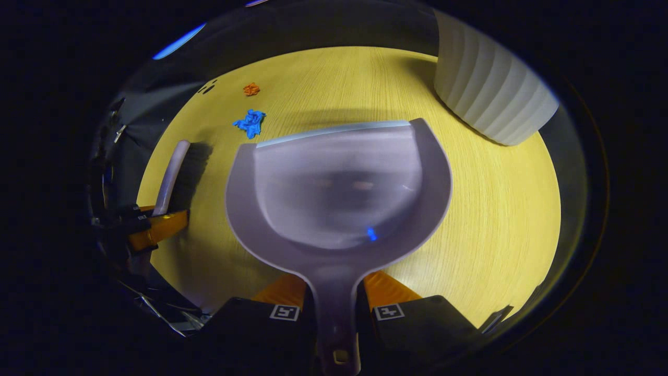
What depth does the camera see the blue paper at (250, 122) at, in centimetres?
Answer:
around 19.5 cm
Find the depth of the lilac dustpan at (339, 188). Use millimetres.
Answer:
around 153 mm
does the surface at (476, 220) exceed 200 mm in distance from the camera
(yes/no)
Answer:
no
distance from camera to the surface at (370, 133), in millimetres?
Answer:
around 155 mm
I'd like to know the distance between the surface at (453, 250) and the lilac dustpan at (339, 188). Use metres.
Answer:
around 0.133 m
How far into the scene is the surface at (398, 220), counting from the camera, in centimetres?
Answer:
around 13.8 cm
